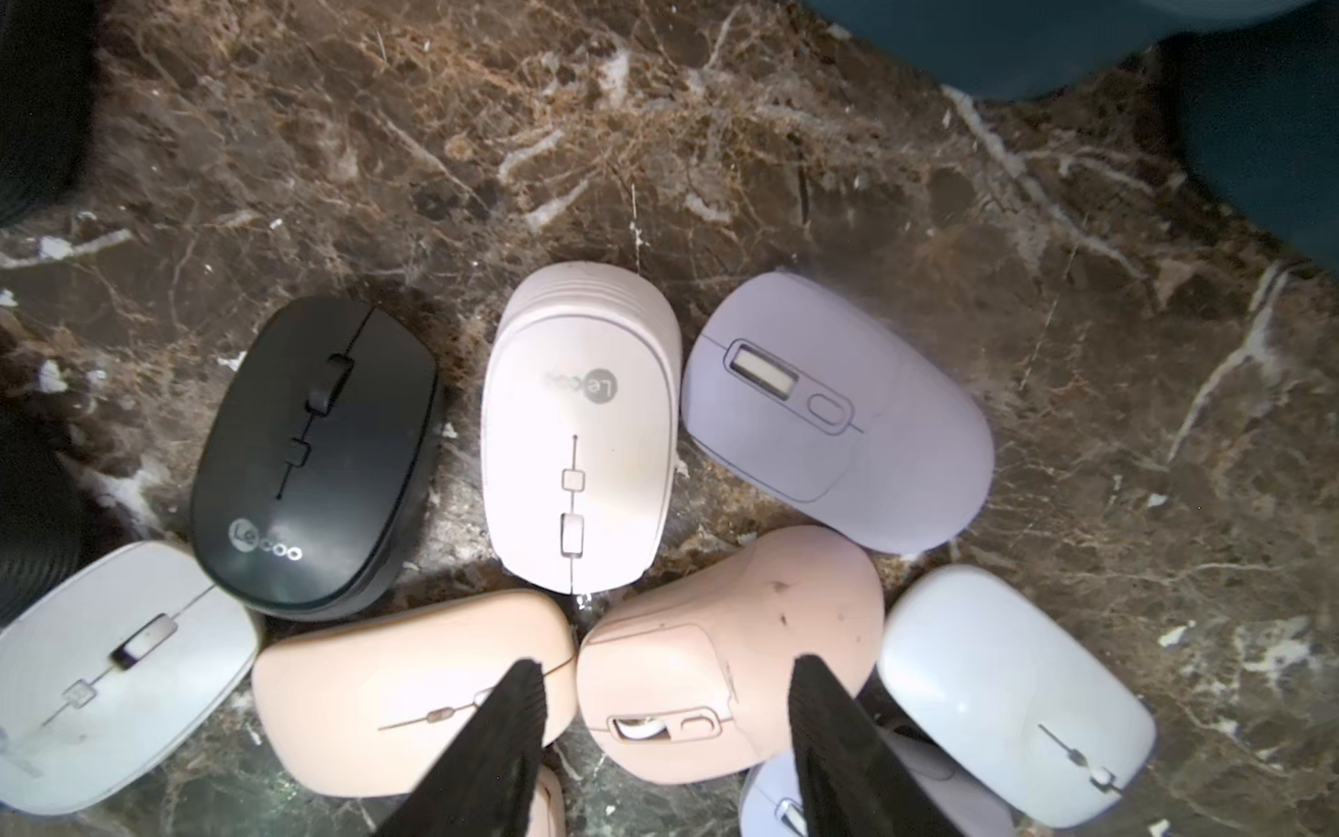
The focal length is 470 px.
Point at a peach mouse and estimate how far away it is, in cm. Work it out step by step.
Pixel: (406, 688)
Opposite edges: (267, 734), (575, 662)
Span in pixels = sqrt((575 - 267)**2 + (734 - 662)**2) = 316 px
Actual span ~ 10.6 cm
Distance from the camera = focal length * actual span / span in pixels = 470 * 10.6 / 316 = 15.8 cm
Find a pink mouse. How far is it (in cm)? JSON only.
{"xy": [730, 622], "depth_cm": 14.5}
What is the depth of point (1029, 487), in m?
0.174
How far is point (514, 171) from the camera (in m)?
0.149
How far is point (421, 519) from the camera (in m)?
0.164
